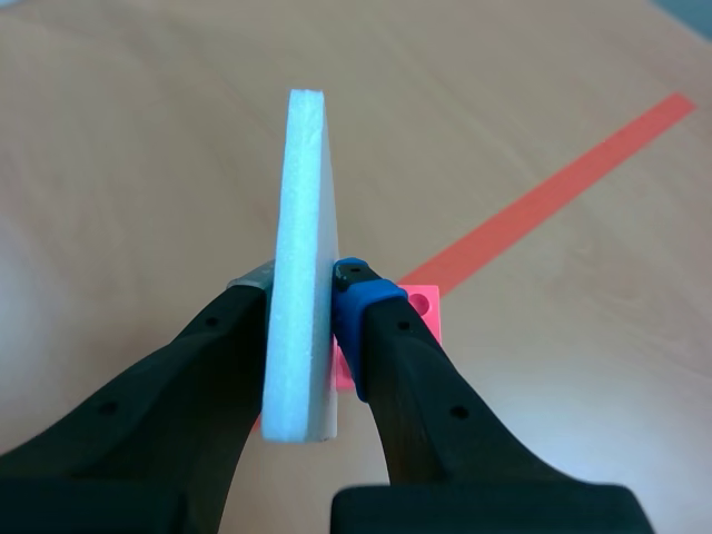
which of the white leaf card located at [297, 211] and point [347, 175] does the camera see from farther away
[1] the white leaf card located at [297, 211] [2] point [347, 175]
2
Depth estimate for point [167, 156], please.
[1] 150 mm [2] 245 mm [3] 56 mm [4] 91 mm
2
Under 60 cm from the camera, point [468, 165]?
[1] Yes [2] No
1
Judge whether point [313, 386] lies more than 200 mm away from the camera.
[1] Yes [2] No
2
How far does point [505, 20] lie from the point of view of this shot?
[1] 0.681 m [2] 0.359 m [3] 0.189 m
2
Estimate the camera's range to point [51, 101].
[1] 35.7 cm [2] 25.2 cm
2
